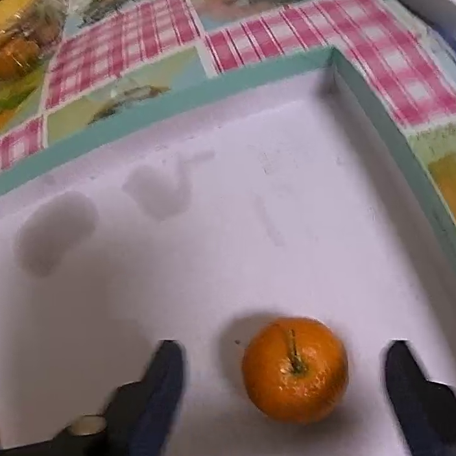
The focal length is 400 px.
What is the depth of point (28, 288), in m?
0.183
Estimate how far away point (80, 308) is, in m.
0.174
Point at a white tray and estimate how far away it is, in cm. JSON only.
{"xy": [263, 202], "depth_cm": 18.3}
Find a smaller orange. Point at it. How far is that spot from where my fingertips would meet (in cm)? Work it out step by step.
Where the fingertips would meet: at (284, 355), depth ≈ 12.9 cm
Smaller orange: at (295, 363), depth ≈ 12.2 cm
Forward = object depth - fingertip depth = 12.2 - 12.9 = -0.7 cm
Right of the fingertips ≈ 0.4 cm
Down from the fingertips ≈ 0.0 cm
Straight-line distance = √(forward² + right² + down²) = √((-0.7)² + 0.4² + 0.0²) = 0.8 cm
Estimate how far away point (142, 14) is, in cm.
28.8
